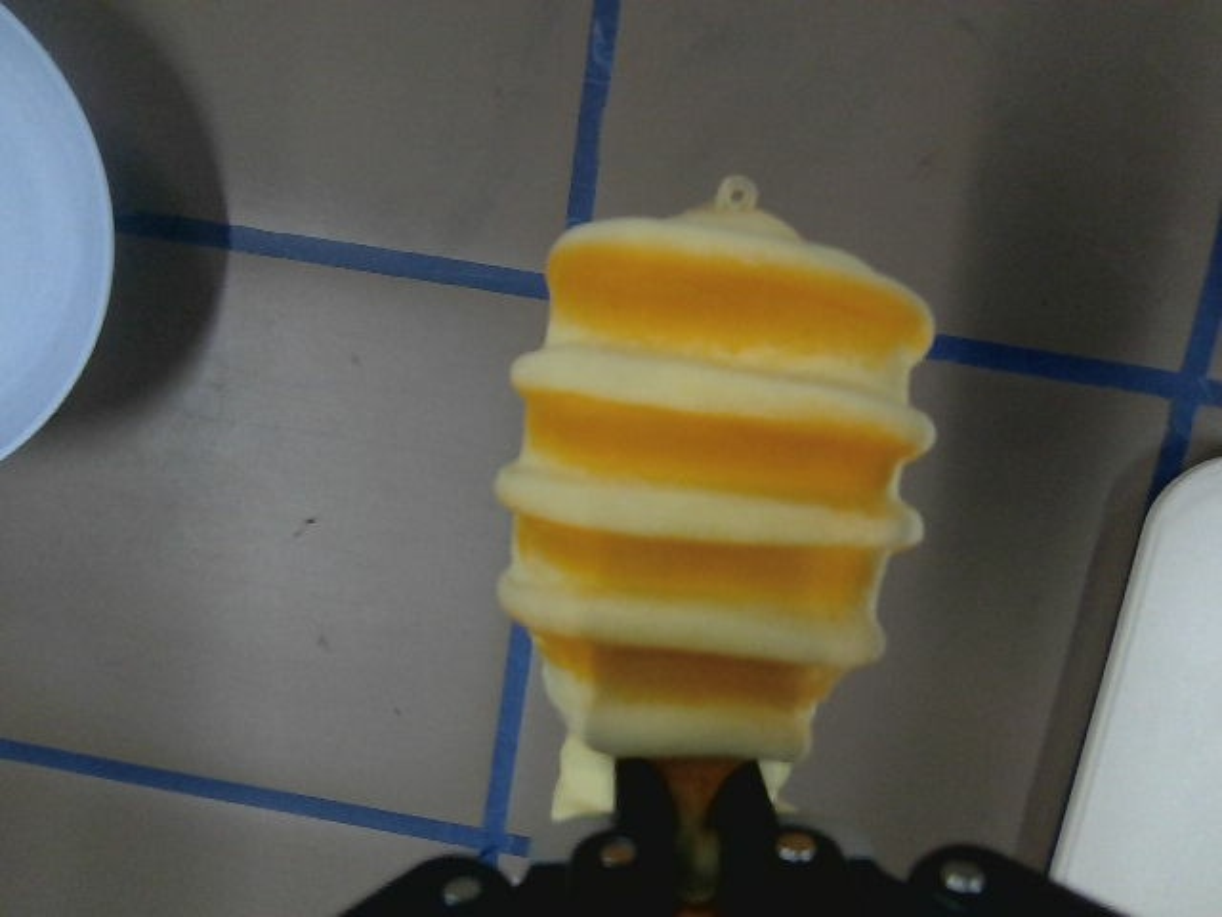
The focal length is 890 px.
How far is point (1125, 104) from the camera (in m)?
0.319
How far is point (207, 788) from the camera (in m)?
0.395
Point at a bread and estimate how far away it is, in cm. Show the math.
Location: (707, 495)
Endpoints: (710, 203), (720, 757)
Size in the image = √((720 − 710)² + (757 − 203)²) = 554 px
True size ≈ 8.2 cm
Distance = focal length × true size ÷ size in the image = 890 × 8.2 ÷ 554 = 13.2 cm
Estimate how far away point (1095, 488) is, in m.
0.343
